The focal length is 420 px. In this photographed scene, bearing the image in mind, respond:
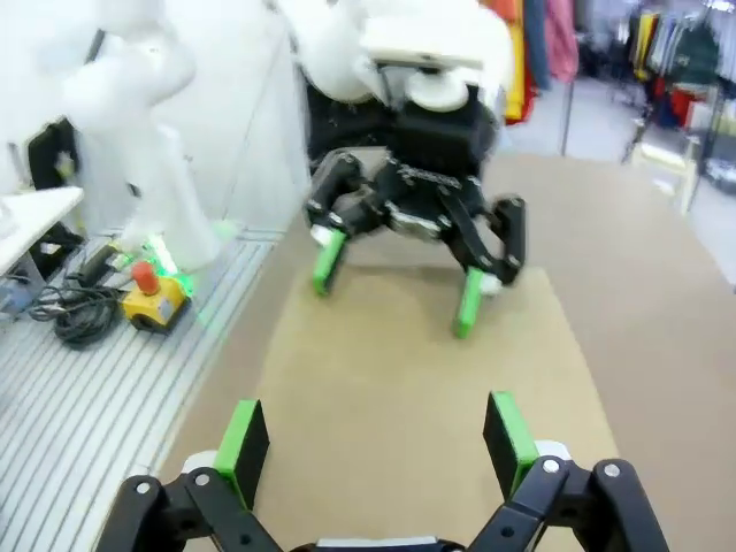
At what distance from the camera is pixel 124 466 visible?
0.414m

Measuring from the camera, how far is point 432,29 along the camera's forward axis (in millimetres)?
217

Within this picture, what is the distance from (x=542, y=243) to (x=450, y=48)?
0.320 m

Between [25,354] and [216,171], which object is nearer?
[25,354]

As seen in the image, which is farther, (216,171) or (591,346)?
(216,171)

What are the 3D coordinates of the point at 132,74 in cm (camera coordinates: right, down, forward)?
(-33.5, -30.1, 47.5)

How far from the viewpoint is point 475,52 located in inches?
8.36

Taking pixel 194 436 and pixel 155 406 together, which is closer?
pixel 194 436

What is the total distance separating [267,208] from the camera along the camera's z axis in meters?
1.793

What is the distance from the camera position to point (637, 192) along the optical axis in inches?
22.39

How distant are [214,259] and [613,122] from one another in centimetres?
412.7

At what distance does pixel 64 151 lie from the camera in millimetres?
1608

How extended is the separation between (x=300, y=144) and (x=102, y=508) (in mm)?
1686

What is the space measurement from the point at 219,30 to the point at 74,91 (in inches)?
44.03

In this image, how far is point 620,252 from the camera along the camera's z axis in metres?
0.452

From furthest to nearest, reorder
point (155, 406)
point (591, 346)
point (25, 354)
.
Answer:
point (25, 354), point (155, 406), point (591, 346)

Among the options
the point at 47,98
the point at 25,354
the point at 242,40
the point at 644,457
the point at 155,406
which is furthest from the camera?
the point at 47,98

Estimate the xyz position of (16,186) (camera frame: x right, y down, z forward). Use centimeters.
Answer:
(-199.8, -56.1, 171.9)

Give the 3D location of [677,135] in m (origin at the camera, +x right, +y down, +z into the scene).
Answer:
(2.976, -1.447, 3.046)

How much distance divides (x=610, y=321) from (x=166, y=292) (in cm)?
58.8

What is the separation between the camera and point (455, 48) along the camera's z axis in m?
0.213

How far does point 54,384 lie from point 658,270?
86.3 cm

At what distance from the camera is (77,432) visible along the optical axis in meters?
0.447
